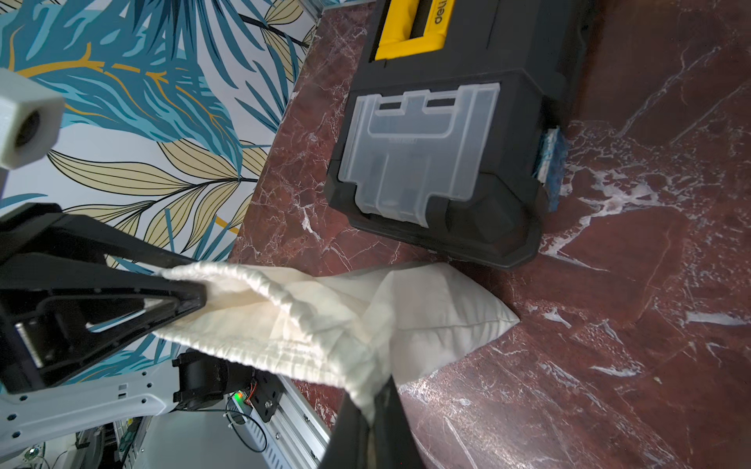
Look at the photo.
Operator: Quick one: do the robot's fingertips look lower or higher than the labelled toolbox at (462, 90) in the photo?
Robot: lower
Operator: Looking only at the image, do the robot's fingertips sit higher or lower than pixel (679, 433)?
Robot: higher
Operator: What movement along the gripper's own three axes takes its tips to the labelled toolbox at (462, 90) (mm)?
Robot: right by 69 mm, then up by 87 mm, then forward by 160 mm
